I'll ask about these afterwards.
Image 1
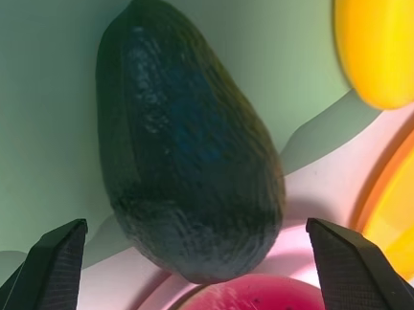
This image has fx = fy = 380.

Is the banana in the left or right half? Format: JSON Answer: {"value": "right"}
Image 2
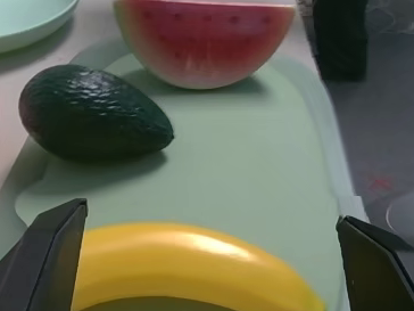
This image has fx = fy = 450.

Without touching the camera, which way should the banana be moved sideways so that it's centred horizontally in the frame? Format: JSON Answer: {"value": "right"}
